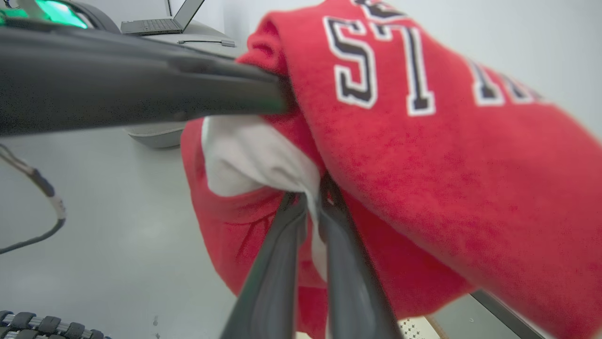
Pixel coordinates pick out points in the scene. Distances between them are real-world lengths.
> How far apart, point to point, are the point at column 526, row 12 and the point at column 560, row 90?
0.137m
> Which one is deeper in the image, the point at column 539, row 47 or the point at column 486, row 59?
the point at column 486, row 59
> Compute the depth of the point at column 526, row 12 in camera coordinates.
0.357m
